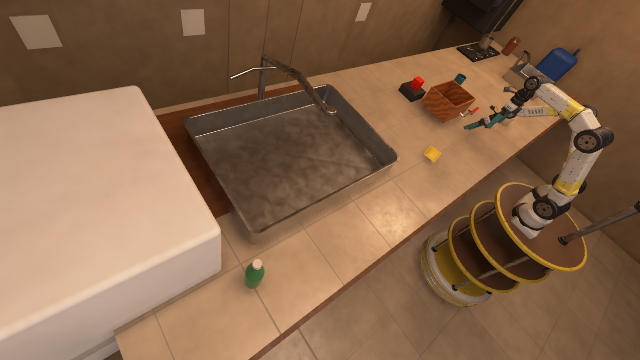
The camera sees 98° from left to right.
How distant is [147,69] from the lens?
1836mm

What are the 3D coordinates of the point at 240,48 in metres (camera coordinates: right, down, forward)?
(-0.604, -0.999, 2.132)

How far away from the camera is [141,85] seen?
1.893 meters

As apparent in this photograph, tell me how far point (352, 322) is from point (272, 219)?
1162 millimetres

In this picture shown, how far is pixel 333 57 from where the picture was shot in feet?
9.375

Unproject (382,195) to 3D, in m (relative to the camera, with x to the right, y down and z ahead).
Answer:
(0.322, 0.080, 1.447)

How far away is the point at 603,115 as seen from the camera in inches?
113.60

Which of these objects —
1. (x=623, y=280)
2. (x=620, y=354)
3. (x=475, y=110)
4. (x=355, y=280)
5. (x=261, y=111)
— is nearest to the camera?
(x=355, y=280)

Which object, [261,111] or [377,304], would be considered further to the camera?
[377,304]

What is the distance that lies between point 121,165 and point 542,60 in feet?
12.684

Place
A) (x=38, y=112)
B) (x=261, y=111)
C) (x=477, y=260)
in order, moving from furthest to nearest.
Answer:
(x=477, y=260) > (x=261, y=111) > (x=38, y=112)

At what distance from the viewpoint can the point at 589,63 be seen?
9.277ft

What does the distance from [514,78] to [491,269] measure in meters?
1.923

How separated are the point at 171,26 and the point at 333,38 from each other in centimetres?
144.5

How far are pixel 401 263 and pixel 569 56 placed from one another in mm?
2735

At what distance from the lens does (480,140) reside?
78.53 inches

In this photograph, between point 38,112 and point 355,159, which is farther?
point 355,159

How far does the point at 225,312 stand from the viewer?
953 millimetres

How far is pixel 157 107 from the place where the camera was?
2.091m

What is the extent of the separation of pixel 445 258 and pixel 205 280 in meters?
1.842

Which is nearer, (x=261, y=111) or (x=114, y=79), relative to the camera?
(x=261, y=111)

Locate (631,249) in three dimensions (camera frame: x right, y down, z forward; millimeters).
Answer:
(3438, 767, 3098)

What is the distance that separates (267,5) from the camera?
1997mm
